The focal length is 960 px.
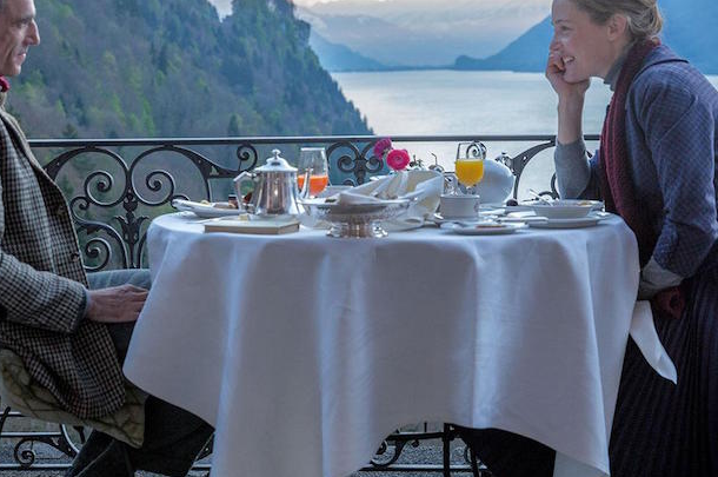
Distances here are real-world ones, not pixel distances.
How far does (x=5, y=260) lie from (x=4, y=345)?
204 millimetres

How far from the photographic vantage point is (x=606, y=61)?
2252 millimetres

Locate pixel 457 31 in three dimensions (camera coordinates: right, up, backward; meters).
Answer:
(0.89, 1.89, -8.73)

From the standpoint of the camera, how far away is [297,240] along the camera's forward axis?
1687 mm

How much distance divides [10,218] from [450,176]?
1.01 metres

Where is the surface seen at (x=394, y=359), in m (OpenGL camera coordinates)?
(0.06, -0.22, -1.74)

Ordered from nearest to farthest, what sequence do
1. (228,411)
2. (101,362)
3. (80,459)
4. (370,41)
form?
(228,411), (101,362), (80,459), (370,41)

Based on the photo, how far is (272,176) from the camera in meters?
1.98

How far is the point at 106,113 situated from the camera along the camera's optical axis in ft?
74.3

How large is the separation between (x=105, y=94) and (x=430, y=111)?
1890 cm

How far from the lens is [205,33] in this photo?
25.3m

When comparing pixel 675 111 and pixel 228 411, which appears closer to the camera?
pixel 228 411

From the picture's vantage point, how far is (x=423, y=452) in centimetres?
331

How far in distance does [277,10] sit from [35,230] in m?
20.8

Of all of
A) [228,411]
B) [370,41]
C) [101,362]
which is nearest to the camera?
[228,411]

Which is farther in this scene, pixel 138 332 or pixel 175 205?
pixel 175 205

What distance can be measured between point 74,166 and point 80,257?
16.6 m

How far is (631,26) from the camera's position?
7.28ft

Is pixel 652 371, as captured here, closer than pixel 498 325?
No

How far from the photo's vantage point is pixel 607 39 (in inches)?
88.2

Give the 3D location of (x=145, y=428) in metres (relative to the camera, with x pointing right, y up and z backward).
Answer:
(-0.47, -0.42, -2.10)

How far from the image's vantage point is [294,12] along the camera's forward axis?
21079 mm

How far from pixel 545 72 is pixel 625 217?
1.44 ft
